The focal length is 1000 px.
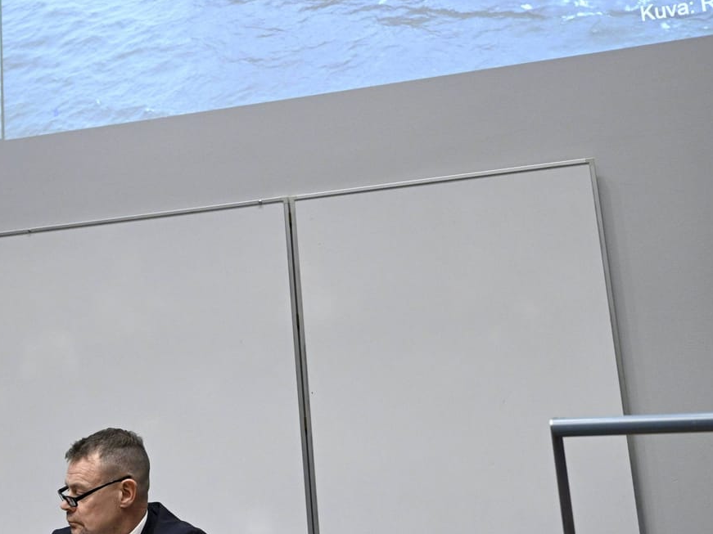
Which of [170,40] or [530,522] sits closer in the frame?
[530,522]

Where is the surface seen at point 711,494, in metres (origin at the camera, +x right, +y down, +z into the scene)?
(0.98, 0.64, 2.96)

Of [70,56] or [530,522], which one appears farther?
[70,56]

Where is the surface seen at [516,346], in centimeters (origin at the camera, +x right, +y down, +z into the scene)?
(47, 24, 309)

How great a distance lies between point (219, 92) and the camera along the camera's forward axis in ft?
11.4

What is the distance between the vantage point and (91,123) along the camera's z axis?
11.7 ft

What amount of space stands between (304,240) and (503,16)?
976 mm

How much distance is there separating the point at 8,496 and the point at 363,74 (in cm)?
189

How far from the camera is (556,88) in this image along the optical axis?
3.25 metres

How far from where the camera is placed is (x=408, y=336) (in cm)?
316

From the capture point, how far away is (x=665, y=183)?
10.3 ft

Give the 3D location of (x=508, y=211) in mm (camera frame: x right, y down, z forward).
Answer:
(462, -172, 3163)

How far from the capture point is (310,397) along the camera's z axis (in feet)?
10.5

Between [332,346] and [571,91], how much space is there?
110cm

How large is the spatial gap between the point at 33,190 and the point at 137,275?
0.56 metres

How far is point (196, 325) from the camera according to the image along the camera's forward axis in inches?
130

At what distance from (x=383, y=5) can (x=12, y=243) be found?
1556 mm

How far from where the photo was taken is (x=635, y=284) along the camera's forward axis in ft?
10.1

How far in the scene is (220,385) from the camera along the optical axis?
10.6 ft

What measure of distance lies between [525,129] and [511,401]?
86 cm
